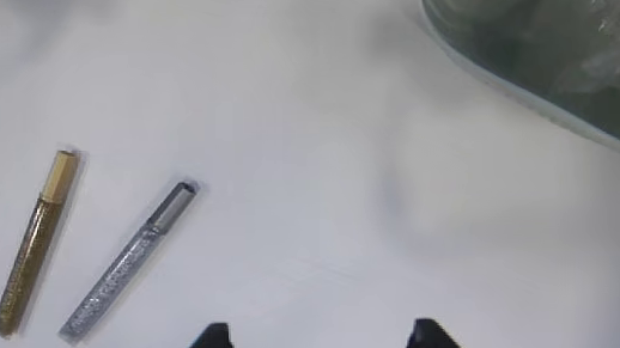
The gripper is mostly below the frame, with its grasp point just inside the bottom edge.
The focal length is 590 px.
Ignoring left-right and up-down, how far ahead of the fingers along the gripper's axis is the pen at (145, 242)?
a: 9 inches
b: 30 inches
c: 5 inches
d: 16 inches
a: 9 inches
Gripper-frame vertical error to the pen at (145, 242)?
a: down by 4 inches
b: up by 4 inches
a: down by 4 inches
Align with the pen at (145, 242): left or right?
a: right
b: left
b: left
